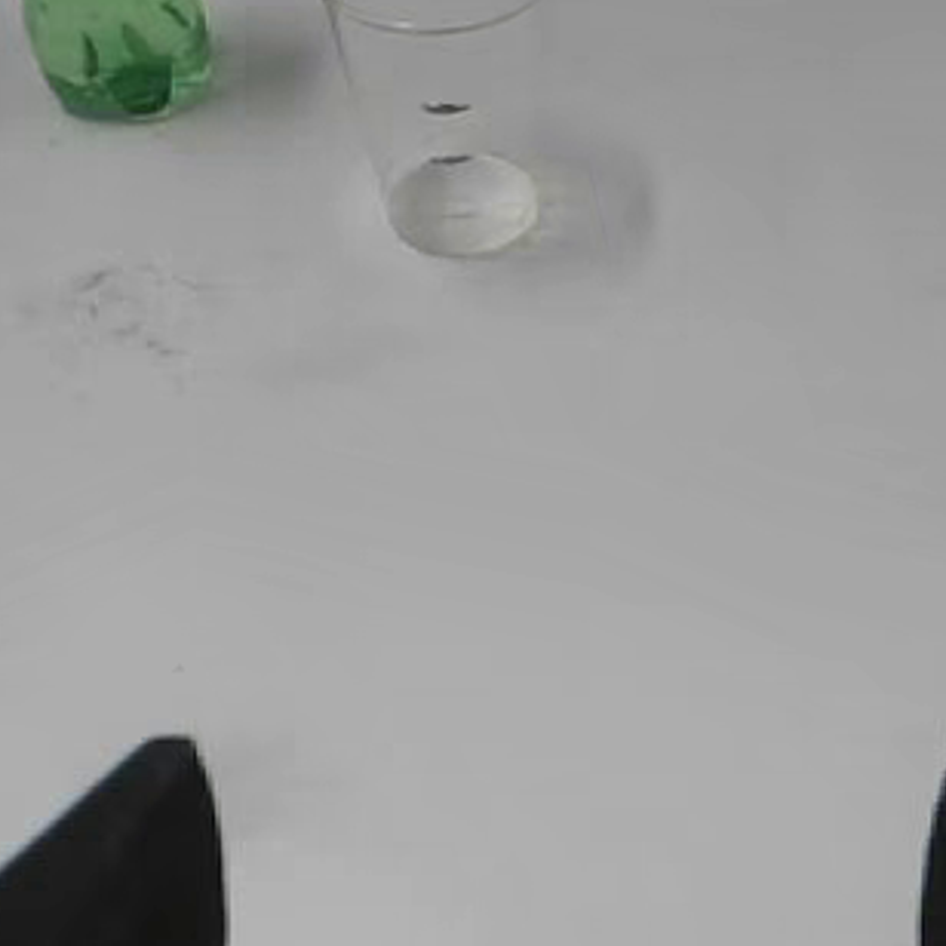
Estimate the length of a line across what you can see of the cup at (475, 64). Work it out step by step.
Real size: about 5.8 cm
Edge pixels: (355, 102), (543, 44)
Size in the image = sqrt((543 - 355)^2 + (102 - 44)^2) = 197 px
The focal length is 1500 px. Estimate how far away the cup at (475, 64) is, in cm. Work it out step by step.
Distance from the camera = focal length * real size / size in the image = 1500 * 5.8 / 197 = 44.2 cm
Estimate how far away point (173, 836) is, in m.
0.103
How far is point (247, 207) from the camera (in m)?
0.507
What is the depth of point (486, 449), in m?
0.437
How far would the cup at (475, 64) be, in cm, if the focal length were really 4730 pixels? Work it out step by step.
Distance from the camera = focal length * real size / size in the image = 4730 * 5.8 / 197 = 139.3 cm
